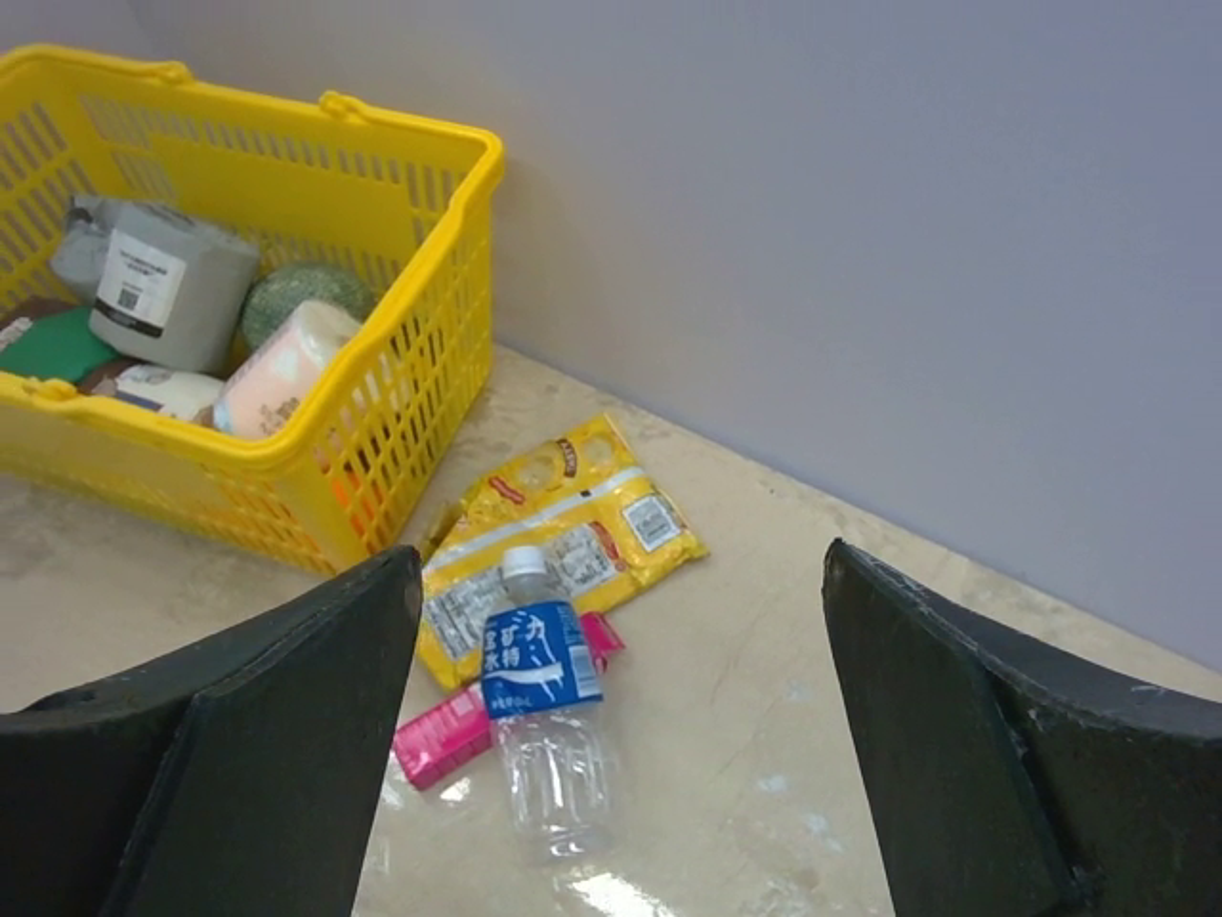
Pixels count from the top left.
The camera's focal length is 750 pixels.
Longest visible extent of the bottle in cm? around 21.1 centimeters
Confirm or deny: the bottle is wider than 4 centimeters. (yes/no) yes
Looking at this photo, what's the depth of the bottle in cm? around 48.9 centimeters
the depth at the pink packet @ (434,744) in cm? around 50.9 centimeters
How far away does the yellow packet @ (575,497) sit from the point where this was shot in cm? around 63.1 centimeters
